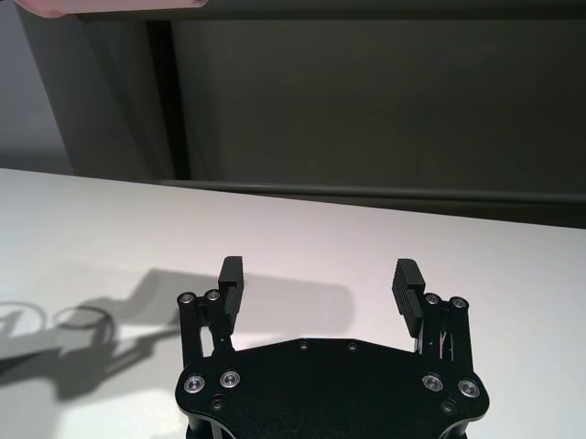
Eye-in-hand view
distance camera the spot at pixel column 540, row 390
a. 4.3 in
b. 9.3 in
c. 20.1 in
b
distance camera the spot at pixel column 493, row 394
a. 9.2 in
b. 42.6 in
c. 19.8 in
a
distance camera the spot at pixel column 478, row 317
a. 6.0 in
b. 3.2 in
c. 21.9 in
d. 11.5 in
d
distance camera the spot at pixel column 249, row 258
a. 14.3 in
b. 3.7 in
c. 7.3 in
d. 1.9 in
a
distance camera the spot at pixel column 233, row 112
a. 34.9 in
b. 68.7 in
a
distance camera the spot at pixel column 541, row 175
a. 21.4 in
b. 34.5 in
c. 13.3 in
b
